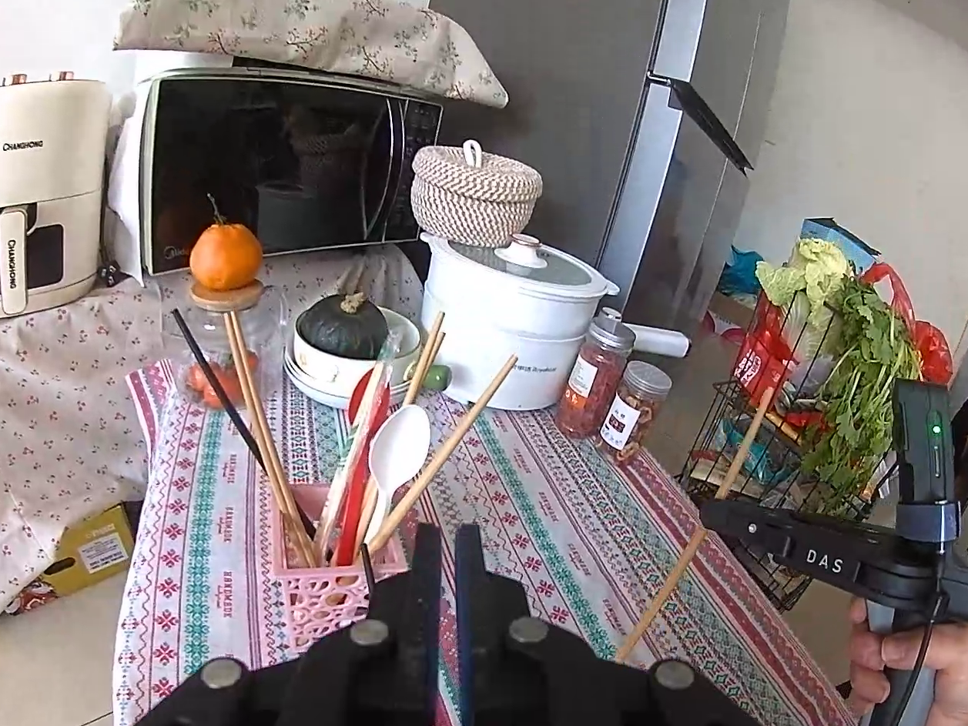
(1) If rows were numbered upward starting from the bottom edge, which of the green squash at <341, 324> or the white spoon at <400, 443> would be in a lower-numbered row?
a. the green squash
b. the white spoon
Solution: b
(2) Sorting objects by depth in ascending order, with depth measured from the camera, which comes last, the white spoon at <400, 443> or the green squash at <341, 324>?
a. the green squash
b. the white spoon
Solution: a
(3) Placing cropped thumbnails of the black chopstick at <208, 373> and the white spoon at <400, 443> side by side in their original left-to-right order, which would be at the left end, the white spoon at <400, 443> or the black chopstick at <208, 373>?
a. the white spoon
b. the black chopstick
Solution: b
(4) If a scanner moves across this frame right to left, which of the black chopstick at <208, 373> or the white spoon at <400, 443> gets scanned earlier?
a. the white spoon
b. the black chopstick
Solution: a
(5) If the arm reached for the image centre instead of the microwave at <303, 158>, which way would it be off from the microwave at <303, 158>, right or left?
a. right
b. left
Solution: a
